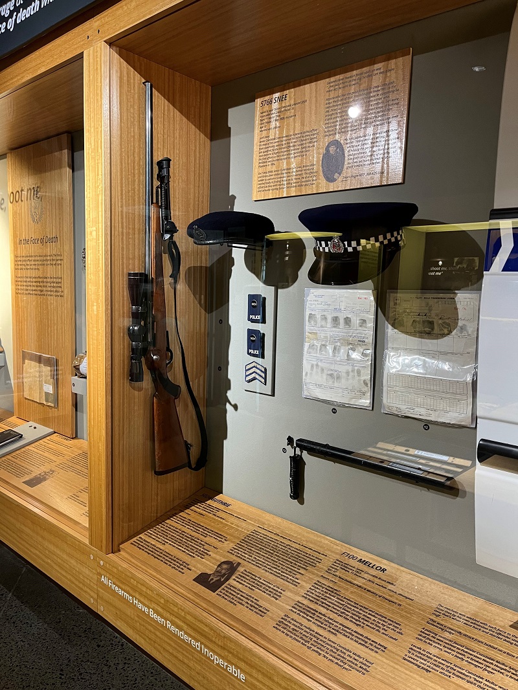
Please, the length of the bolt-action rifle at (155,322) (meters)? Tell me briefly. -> Roughly 1.06 m at its longest.
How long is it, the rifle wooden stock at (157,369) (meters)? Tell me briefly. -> Roughly 0.75 m.
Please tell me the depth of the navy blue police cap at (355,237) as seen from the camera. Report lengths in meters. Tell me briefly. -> Roughly 1.57 m.
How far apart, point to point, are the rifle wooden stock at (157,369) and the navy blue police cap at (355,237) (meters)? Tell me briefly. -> approx 0.66 m
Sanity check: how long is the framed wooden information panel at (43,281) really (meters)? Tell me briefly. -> close to 0.93 m
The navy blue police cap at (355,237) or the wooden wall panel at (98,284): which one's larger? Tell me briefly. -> The wooden wall panel is the bigger object.
